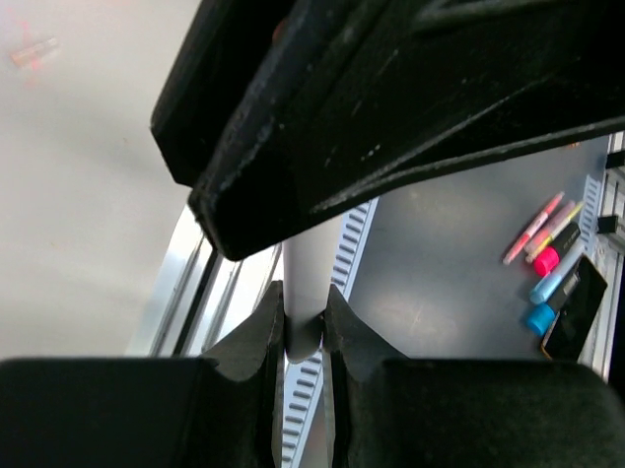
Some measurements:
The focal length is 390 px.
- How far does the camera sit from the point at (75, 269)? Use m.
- About 0.278 m
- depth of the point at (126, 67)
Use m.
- About 0.305 m
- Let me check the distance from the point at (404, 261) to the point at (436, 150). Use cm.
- About 36.5 cm
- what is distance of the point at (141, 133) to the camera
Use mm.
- About 306 mm
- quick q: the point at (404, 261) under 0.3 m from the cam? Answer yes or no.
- No
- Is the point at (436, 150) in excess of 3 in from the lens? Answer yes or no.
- No
